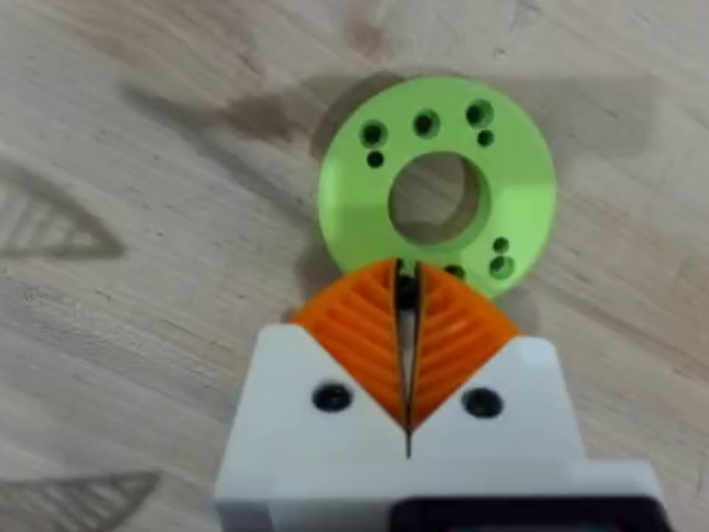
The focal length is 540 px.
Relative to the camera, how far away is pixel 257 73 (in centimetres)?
20.6

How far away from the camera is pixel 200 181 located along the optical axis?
21.5cm

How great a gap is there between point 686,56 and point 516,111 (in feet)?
0.26

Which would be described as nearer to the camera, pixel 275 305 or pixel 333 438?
pixel 333 438

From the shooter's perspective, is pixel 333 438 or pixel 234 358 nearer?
pixel 333 438

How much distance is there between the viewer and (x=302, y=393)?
142 millimetres

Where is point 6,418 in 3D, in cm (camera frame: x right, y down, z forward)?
(-14.4, 6.4, 23.7)

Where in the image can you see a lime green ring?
[435,185]

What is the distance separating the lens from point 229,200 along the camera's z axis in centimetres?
21.6

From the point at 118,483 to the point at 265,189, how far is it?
0.474ft

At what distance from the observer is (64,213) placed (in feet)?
0.71

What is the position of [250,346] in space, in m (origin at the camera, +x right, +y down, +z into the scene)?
(-0.043, 0.034, 0.230)

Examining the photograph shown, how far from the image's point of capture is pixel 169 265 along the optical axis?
0.729 feet

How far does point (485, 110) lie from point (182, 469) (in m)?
0.20

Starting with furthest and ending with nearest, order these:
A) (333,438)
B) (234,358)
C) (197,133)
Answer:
(234,358)
(197,133)
(333,438)

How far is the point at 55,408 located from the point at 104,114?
0.12 metres

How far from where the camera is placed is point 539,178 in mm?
196

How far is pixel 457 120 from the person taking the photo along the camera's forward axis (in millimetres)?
191
